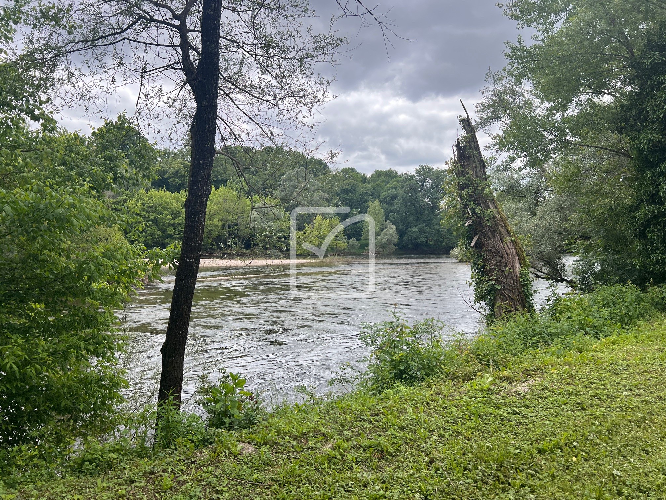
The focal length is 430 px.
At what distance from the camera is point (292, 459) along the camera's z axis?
409 cm

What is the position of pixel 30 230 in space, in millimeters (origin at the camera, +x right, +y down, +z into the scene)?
(-3194, -208, 4527)

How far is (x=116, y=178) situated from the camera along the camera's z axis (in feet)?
27.0

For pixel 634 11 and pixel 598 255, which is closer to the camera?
pixel 634 11

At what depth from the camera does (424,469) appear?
3604 millimetres

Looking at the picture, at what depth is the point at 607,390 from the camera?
4871mm

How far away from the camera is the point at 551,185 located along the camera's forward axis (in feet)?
62.2

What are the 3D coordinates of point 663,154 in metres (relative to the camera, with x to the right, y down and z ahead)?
(9.05, -2.60, 11.76)

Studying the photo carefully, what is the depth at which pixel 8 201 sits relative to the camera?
427cm

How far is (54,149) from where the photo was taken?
7402 mm

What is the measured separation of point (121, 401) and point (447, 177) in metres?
9.58

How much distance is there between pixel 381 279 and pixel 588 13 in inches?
920

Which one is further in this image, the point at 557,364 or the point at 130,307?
the point at 130,307

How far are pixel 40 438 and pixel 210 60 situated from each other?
5306 millimetres

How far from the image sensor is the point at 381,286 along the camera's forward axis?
28438 millimetres

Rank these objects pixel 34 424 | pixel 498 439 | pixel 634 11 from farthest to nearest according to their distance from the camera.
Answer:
pixel 634 11, pixel 34 424, pixel 498 439

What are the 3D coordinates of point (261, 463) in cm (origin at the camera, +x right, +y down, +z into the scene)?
(-68, 202, 407)

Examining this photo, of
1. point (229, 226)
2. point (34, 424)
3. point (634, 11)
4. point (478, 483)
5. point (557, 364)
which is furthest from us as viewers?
point (634, 11)

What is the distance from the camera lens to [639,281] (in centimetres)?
1311

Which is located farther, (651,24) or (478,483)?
(651,24)

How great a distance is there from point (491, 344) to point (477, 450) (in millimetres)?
4174

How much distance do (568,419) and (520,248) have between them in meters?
7.69

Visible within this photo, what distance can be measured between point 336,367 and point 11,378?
713cm
